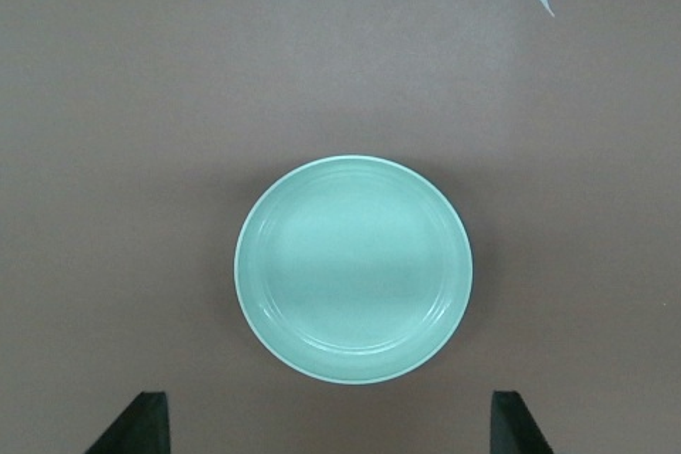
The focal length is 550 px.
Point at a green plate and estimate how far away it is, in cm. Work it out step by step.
Pixel: (353, 254)
Endpoints: (236, 270), (471, 270)
Span in the image = 471 - 236 = 235 px
Physical span ≈ 19.8 cm
Distance from the camera = focal length * physical span / span in the image = 550 * 19.8 / 235 = 46.3 cm
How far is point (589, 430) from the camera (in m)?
0.507
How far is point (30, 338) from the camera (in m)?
0.500
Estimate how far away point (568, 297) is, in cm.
48.6
